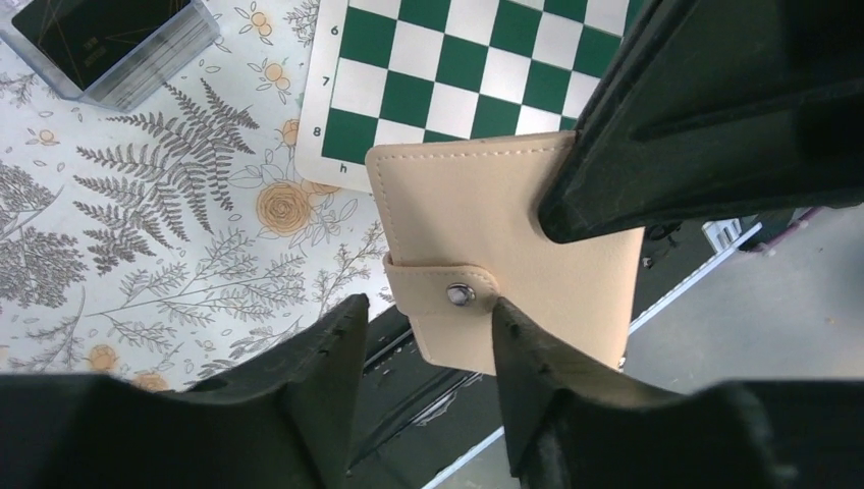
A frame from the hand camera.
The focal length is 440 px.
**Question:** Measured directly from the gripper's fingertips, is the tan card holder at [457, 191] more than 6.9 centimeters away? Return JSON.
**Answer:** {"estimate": false}

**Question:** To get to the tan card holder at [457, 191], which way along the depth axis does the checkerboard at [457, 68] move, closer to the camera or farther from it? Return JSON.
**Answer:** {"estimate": "closer"}

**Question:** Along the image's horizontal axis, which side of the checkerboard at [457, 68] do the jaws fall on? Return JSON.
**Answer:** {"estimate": "left"}

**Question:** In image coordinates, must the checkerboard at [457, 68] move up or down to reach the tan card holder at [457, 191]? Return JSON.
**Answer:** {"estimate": "down"}

